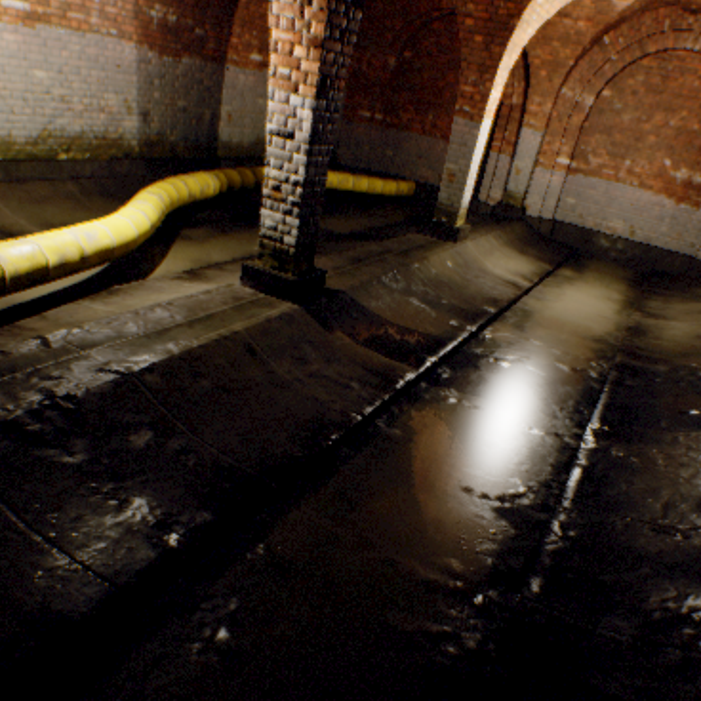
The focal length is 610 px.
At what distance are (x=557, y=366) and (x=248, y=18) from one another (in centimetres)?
881

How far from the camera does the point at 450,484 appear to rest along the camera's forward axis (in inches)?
177

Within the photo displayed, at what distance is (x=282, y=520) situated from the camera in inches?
149

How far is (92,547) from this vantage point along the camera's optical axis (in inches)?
123

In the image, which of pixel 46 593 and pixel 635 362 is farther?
pixel 635 362

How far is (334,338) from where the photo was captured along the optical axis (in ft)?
20.0

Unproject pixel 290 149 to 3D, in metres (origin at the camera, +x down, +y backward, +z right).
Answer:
(-1.77, -5.85, -0.53)

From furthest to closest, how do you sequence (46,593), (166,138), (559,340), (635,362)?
(166,138) → (559,340) → (635,362) → (46,593)

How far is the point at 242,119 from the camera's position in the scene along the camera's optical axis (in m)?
12.8

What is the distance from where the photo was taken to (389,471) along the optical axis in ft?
14.8

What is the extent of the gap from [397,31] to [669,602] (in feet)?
47.8

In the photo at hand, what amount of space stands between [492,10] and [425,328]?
4.97 metres

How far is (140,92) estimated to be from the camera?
1040 cm

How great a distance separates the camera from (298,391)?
16.7ft

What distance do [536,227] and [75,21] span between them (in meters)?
9.67

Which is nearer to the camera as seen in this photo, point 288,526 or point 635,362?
point 288,526

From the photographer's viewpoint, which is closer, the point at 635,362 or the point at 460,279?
the point at 635,362

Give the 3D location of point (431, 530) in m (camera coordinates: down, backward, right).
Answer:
(1.22, -3.94, 0.55)

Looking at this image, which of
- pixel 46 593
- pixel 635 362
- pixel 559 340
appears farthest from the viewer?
pixel 559 340

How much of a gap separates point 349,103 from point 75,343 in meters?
12.9

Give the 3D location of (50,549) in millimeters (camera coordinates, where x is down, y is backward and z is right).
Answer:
(1021, -3041, -1509)

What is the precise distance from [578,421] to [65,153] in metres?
8.13

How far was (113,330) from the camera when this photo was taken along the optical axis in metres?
4.87
